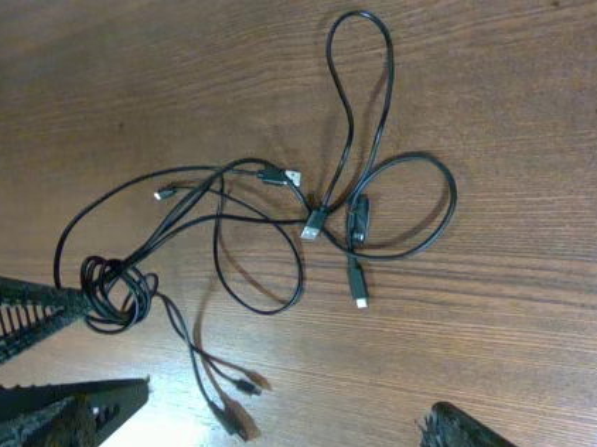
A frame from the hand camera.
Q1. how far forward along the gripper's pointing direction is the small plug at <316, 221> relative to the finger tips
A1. That'd be 268 mm.

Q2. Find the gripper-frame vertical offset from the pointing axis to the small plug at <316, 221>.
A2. Go 56 mm down.

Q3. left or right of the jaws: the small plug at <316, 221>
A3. Right, no doubt.

